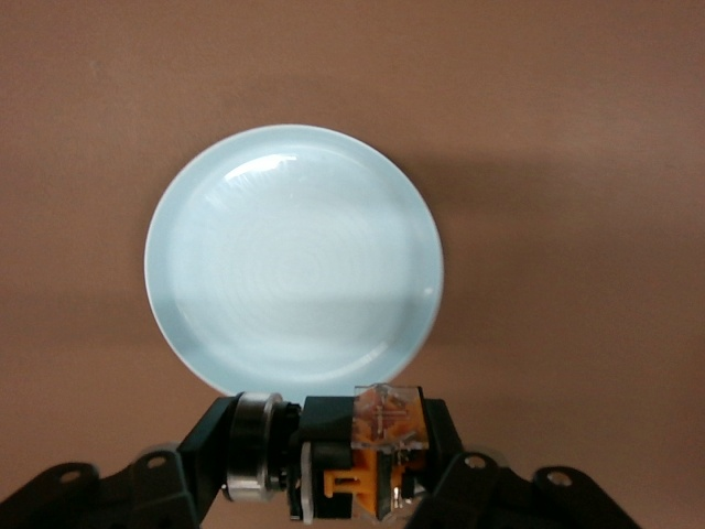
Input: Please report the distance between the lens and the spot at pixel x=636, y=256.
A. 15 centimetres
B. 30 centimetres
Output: B
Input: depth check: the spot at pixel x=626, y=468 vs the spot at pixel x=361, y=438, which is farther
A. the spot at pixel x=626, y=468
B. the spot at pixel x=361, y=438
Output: A
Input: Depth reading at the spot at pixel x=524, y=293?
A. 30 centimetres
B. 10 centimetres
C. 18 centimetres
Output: A
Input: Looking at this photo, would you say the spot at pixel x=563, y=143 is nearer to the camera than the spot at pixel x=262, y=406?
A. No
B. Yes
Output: A
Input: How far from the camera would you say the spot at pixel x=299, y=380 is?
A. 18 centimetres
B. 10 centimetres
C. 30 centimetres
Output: C
